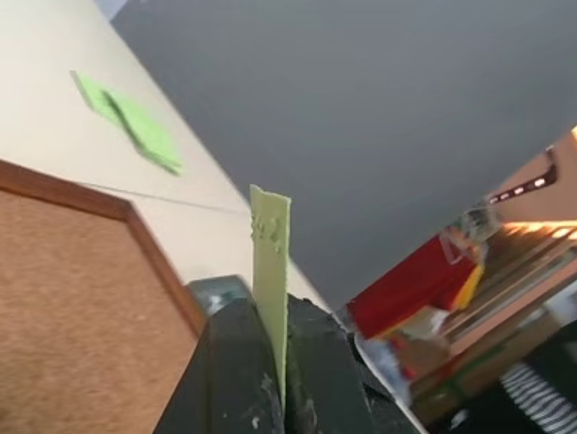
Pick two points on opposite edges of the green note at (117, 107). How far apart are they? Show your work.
Physical size ≈ 11.6 cm
Opposite edges: (79, 73), (181, 166)
Size in the image = √((181 − 79)² + (166 − 73)²) = 138 px
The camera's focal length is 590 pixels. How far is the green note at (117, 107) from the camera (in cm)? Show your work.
Distance from the camera = focal length × physical size ÷ size in the image = 590 × 11.6 ÷ 138 = 49.6 cm
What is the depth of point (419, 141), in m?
0.85
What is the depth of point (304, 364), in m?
0.07
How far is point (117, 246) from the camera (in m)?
0.30
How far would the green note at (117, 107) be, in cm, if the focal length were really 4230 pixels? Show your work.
Distance from the camera = focal length × physical size ÷ size in the image = 4230 × 11.6 ÷ 138 = 355.6 cm
